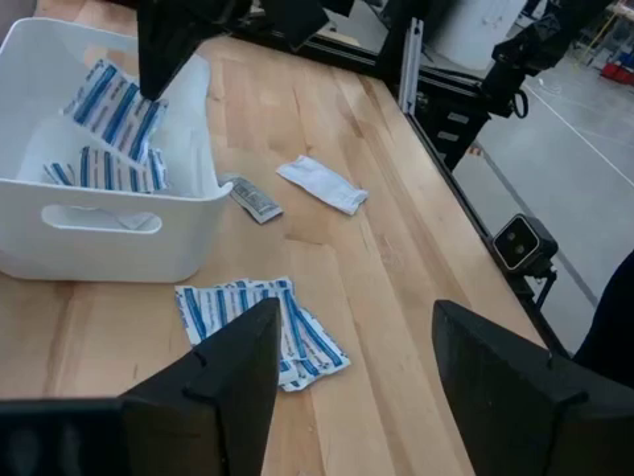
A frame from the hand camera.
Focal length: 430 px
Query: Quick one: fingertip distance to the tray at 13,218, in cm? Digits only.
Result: 19.8
